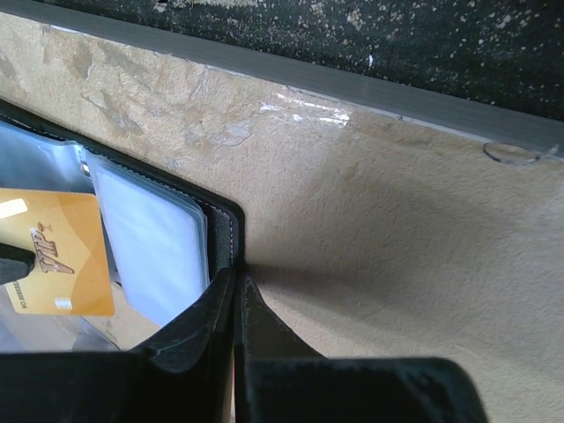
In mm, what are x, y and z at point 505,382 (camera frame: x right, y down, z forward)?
(65, 50, 113)

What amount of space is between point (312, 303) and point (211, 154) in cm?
6.4

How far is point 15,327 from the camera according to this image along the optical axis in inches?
24.74

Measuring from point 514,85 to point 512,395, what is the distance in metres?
0.088

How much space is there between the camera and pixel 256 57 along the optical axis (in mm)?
106

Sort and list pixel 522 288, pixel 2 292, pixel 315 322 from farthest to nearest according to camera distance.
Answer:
pixel 2 292
pixel 315 322
pixel 522 288

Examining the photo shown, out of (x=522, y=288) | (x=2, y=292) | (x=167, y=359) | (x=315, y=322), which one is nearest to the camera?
(x=167, y=359)

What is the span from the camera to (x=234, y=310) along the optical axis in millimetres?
101

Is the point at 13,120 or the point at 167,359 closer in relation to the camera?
the point at 167,359

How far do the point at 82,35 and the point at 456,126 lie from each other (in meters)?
0.115

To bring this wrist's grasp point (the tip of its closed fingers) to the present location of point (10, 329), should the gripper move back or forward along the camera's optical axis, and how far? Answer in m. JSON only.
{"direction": "forward", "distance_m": 0.548}

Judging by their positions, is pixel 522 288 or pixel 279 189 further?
pixel 279 189

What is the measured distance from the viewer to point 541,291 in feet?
0.297

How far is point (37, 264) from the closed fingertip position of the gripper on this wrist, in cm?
11.0

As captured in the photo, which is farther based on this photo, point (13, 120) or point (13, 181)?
point (13, 181)

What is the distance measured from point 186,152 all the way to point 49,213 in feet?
0.281

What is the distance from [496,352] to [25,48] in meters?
0.191

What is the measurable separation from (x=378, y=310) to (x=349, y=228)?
0.105ft

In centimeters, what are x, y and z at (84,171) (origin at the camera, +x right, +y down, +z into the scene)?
(-8.5, -1.7, 15.7)

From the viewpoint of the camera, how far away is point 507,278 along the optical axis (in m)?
0.093

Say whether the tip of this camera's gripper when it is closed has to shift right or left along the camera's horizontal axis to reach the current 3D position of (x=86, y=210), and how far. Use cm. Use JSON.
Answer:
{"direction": "left", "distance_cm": 7.0}

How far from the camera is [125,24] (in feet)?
0.411

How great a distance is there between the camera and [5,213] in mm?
162

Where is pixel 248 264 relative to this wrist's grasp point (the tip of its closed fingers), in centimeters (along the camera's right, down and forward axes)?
(0.5, -0.5, -0.3)

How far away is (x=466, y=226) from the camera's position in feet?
0.298

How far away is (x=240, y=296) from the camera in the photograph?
0.361 ft

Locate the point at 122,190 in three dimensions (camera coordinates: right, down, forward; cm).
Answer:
(-6.1, -0.8, 14.1)
